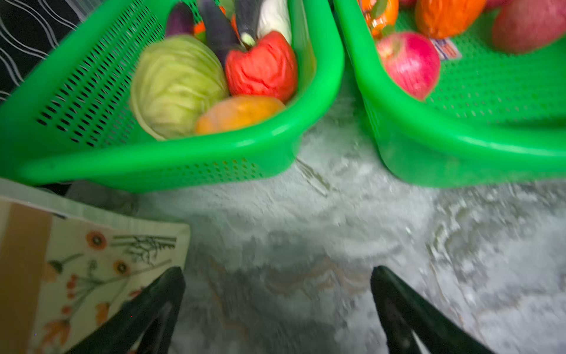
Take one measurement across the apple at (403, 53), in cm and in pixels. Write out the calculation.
Physical span: about 5.8 cm
Edges: (384, 37), (437, 82)
Span in the image = sqrt((437 - 384)^2 + (82 - 37)^2) = 70 px
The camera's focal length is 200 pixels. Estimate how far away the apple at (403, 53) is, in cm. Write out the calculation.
Depth = focal length * physical span / span in the image = 200 * 5.8 / 70 = 16.6 cm
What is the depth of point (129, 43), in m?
0.27
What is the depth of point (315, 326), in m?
0.13
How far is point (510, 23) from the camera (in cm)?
19.1
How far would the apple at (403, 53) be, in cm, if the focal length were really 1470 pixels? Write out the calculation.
Depth = focal length * physical span / span in the image = 1470 * 5.8 / 70 = 121.8 cm
